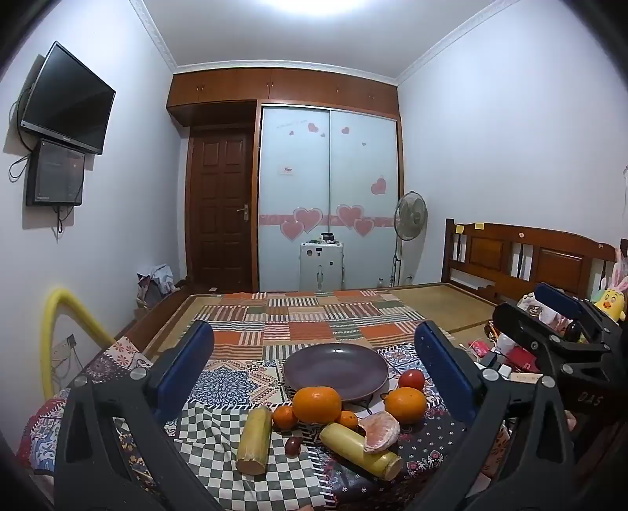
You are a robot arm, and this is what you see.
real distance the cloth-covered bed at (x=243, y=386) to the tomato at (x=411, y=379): 296 millimeters
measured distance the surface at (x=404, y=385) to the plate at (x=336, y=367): 145 millimeters
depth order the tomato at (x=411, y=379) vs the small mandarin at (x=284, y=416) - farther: The tomato
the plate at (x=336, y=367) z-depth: 438 millimeters
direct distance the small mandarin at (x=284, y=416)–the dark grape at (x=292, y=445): 50 millimeters
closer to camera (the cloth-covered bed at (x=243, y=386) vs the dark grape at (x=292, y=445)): The dark grape
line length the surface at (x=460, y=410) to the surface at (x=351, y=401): 328 millimeters
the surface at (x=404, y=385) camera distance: 341 millimeters
